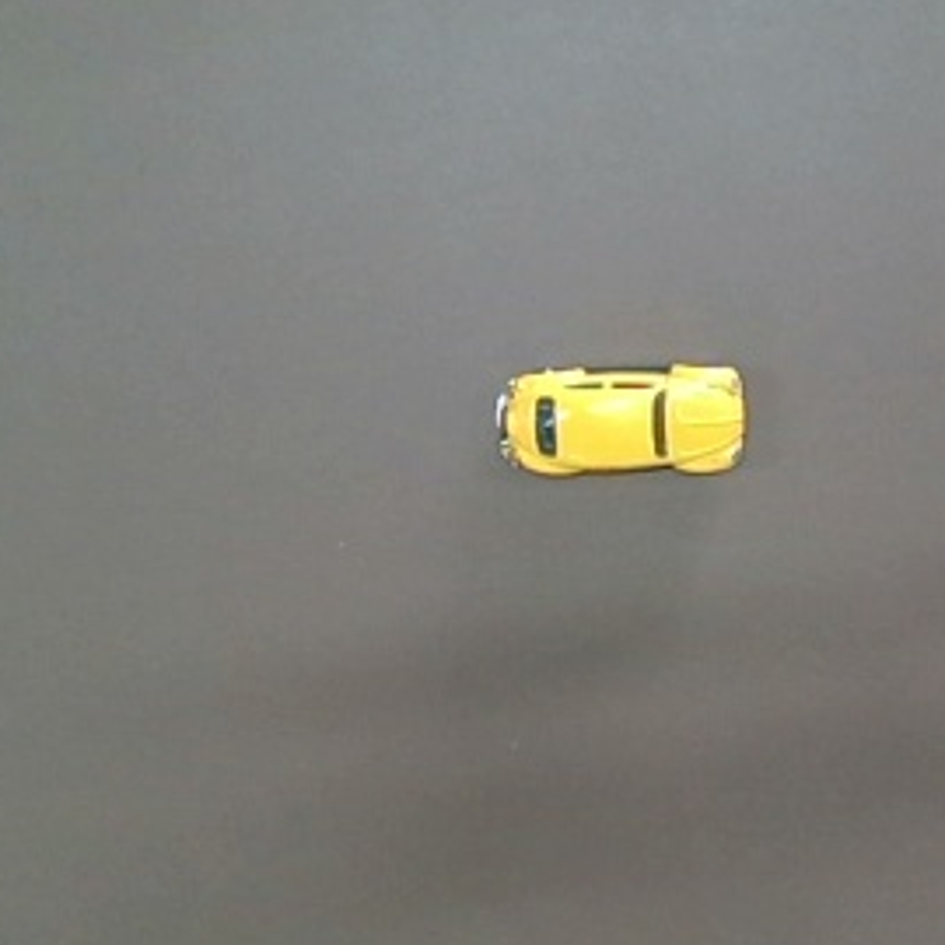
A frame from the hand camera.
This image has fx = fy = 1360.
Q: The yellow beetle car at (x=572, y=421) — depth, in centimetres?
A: 59.0 centimetres.
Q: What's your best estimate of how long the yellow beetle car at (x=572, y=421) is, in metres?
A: 0.108 metres.
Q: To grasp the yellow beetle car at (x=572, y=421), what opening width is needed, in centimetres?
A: 4.6 centimetres.
